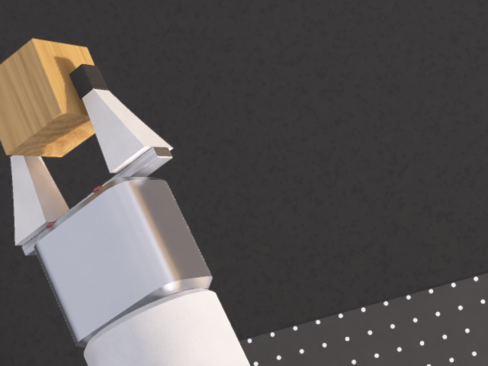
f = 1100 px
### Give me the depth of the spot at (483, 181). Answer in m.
1.55 meters

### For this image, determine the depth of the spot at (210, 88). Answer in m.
1.57 meters

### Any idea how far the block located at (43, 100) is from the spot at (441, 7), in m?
1.15 meters

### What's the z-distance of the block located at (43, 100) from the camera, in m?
0.53 meters

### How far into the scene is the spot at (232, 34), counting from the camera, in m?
1.58 meters

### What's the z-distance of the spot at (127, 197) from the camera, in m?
0.51 meters

